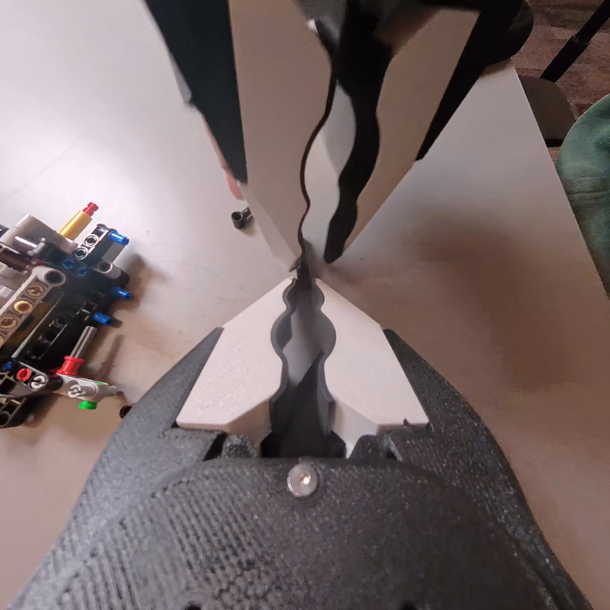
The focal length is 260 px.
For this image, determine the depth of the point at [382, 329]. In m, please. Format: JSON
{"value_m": 0.10}

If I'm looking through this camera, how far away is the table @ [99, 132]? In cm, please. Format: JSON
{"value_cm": 18}

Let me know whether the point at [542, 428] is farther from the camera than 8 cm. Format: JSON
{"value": true}

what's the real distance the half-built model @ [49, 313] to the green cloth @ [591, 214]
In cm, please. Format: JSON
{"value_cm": 35}

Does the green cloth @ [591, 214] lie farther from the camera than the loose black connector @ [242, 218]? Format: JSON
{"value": true}

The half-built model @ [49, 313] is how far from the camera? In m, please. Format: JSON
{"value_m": 0.12}

